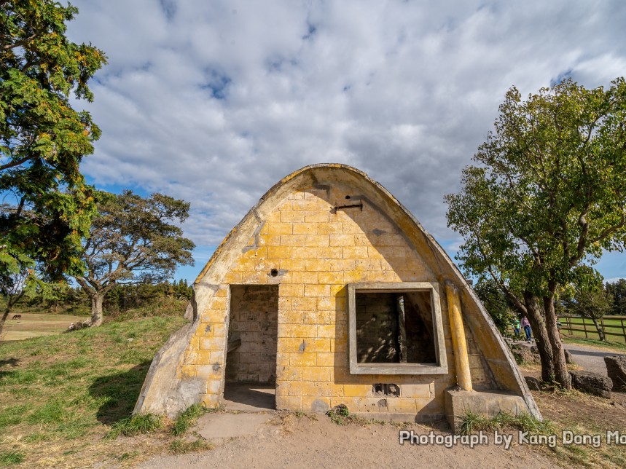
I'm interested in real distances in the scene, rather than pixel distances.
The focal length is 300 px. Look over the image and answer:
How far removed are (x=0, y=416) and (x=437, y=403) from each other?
832cm

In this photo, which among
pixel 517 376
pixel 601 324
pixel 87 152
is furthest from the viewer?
pixel 601 324

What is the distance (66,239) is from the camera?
725 centimetres

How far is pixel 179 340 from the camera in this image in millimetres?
5512

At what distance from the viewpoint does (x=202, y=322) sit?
5706mm

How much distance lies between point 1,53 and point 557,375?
15.4 m

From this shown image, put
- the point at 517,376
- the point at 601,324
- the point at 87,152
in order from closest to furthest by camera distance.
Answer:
the point at 517,376
the point at 87,152
the point at 601,324

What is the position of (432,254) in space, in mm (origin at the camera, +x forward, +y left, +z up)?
(5831, -2328, -393)

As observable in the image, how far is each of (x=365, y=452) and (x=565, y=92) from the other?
883cm

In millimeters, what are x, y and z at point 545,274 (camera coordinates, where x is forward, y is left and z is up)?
(6715, -5222, -895)

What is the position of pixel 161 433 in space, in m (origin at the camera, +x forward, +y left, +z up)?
(4.82, 2.43, -3.20)

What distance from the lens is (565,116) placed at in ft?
22.9

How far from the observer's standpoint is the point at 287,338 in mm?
5673

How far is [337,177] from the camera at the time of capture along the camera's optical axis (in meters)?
6.43

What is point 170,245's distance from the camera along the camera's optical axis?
23.2 metres

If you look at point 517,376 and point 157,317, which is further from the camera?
point 157,317

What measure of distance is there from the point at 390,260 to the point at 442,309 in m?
1.32

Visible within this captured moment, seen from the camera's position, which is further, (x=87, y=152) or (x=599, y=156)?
(x=87, y=152)

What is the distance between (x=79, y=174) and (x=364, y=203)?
23.6ft

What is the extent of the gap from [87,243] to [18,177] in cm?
1621

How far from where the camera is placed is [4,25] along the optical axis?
6.51 m

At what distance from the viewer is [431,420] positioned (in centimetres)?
523
